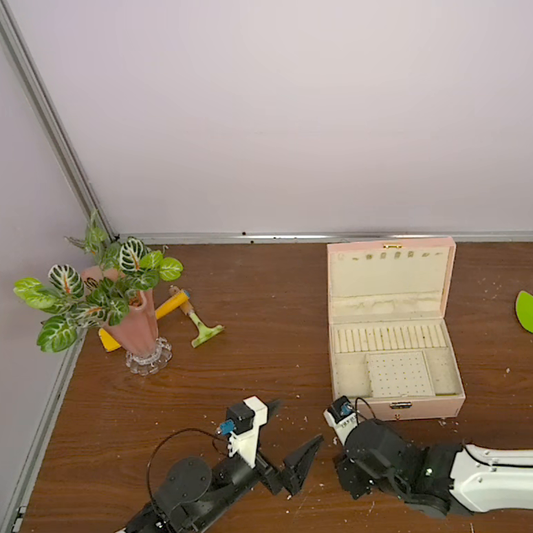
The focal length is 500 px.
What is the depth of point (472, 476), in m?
0.574
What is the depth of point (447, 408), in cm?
90.4
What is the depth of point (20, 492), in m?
0.911
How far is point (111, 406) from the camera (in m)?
0.965
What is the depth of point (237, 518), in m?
0.827
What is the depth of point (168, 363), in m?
1.018
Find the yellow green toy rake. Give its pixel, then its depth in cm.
(205, 333), 105.6 cm
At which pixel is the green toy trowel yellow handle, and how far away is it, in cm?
(532, 314), 109.1 cm
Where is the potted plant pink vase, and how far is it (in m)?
(114, 293), 0.874 m
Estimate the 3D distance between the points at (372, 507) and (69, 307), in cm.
58.7
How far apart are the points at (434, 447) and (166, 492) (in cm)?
34.0
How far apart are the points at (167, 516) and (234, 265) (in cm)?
69.1
